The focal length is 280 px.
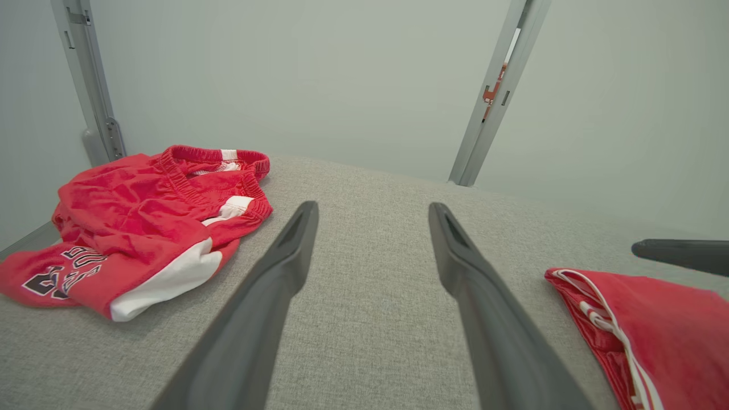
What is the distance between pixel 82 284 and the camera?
0.571ft

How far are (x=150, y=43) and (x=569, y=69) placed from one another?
0.99m

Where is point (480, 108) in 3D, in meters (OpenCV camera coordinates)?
(0.285, -0.214, 0.677)

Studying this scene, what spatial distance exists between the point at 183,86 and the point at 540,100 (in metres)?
0.89

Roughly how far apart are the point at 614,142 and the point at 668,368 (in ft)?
2.28

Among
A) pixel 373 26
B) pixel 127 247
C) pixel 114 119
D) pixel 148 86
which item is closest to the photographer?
pixel 127 247

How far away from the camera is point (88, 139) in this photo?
0.65 m

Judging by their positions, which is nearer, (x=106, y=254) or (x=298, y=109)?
(x=106, y=254)

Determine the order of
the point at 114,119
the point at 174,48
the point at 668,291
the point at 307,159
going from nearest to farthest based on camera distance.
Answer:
the point at 668,291 < the point at 307,159 < the point at 174,48 < the point at 114,119

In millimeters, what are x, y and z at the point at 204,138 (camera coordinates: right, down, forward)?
(-449, -161, 775)

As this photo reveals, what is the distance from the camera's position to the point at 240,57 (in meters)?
0.66

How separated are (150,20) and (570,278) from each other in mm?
936

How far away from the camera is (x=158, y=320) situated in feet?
0.62

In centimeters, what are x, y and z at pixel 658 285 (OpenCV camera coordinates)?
(28.9, 8.8, 25.9)

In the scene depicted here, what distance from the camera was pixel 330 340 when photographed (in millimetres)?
197

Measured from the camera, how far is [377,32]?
615 mm

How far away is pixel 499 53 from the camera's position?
0.61m

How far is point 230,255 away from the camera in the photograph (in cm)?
23.3

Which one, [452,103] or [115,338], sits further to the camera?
[452,103]

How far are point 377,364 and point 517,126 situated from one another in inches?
27.15

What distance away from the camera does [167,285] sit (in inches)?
7.24

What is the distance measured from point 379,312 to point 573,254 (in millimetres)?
266
